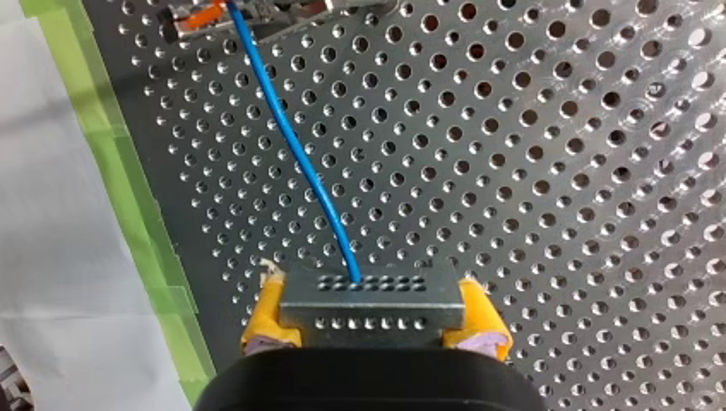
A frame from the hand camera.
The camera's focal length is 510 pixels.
If I'm looking through this camera, how far away is the table near (555, 172)? Use centimetres. -> 28.5
How far do you reckon the white sheet near (52, 257) is from pixel (502, 52)? Use centimetres. -> 40.8
Tell me which of pixel (612, 393) and the white sheet near (52, 257) is more distant from the lens. -> white sheet near (52, 257)
Which sits further from the lens, pixel (502, 52) or pixel (660, 365)? -> pixel (660, 365)
Tell me how far into the scene pixel (166, 105) sits, measured from the camera. Use centimetres. -> 34.4
At what distance from the camera does pixel (687, 184) appear? Use centimetres. -> 26.7
So how far away from us is pixel (391, 204) in this picture? Use centimetres. -> 32.1
